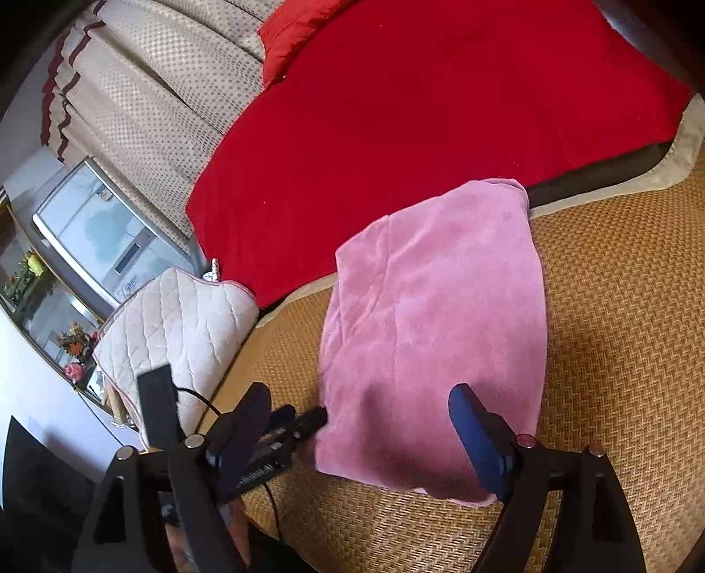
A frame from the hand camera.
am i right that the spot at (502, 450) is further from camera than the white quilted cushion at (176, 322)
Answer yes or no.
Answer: No.
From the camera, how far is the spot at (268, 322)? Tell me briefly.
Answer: 618 millimetres or so.
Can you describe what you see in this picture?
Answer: A pink cloth lies on a woven tan mat between black gripper fingers, with a large red cover, a white quilted item and patterned curtains behind it.
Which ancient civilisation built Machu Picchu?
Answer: The Inca
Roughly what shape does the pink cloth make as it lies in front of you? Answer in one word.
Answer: Rectangle
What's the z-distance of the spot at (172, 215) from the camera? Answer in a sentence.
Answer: The depth is 1058 millimetres.
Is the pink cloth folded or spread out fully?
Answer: The pink cloth is folded.
